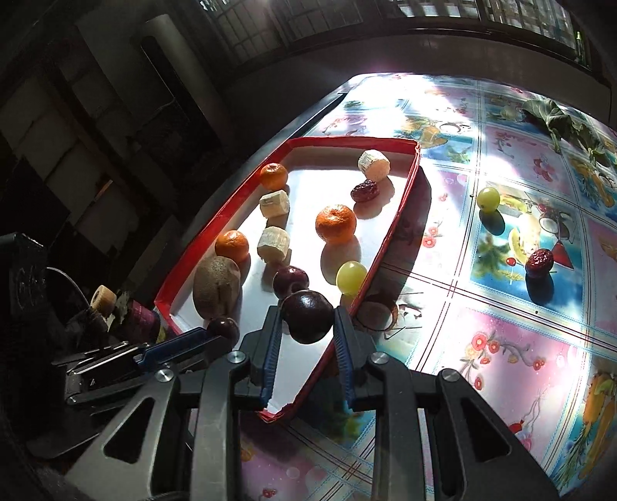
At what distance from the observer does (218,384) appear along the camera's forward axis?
6.3cm

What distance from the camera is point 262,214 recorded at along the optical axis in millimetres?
265

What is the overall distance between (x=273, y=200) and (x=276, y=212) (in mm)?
14

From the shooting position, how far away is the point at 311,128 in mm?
405

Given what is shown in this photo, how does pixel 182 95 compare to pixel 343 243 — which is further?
pixel 182 95

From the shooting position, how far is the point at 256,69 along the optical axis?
133.7cm

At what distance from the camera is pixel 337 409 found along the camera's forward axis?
0.134 meters

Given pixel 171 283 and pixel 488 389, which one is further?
pixel 171 283

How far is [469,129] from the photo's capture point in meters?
0.247

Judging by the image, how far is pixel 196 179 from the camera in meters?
1.545

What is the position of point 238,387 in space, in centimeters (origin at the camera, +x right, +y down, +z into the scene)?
(-2.2, 4.4, 6.8)

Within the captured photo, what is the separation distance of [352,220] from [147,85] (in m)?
1.852

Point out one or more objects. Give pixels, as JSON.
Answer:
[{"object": "patterned tablecloth", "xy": [501, 347]}]

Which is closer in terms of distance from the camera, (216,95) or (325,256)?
(325,256)

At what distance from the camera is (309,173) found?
0.304 metres

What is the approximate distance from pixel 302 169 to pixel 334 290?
195 millimetres

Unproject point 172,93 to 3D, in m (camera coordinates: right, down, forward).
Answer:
(-0.972, -1.169, 1.231)

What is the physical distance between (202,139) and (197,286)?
172.5 centimetres
